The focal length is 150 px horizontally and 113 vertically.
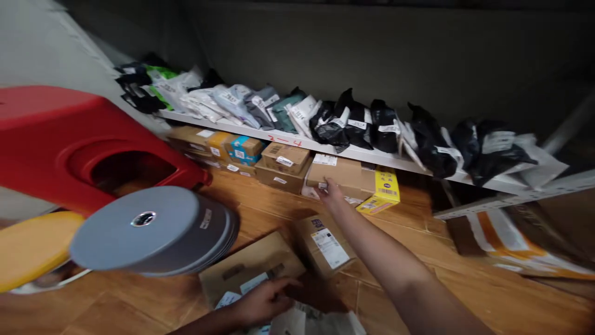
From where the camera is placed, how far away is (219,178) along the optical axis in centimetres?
80.2

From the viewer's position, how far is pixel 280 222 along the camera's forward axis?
625mm

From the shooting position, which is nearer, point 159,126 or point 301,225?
point 301,225

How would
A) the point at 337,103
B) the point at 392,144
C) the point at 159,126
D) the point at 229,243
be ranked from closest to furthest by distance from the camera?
the point at 392,144, the point at 229,243, the point at 337,103, the point at 159,126

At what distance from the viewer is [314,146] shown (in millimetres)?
519

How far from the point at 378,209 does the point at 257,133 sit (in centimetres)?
63.6

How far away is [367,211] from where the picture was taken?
643 mm

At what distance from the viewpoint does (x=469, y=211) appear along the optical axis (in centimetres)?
60.1

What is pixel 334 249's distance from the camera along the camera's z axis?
18.98 inches

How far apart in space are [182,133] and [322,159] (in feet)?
2.19

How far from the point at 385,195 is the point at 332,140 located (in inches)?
13.04

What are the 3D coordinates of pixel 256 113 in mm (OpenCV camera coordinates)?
(-130, -236, 484)

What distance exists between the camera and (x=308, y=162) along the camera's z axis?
2.029ft

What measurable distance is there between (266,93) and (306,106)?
149 mm

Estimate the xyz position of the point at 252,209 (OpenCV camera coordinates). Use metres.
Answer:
(-0.195, 0.258, 0.655)

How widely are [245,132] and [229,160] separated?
231 mm

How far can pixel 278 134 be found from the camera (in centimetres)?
54.5

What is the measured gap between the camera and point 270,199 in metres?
0.71

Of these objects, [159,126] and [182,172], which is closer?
[182,172]

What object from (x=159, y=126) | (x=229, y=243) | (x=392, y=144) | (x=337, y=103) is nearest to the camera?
(x=392, y=144)

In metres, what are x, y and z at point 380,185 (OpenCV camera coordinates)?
(0.325, 0.094, 0.555)

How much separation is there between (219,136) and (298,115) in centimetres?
36.8

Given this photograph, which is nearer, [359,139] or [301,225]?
[359,139]
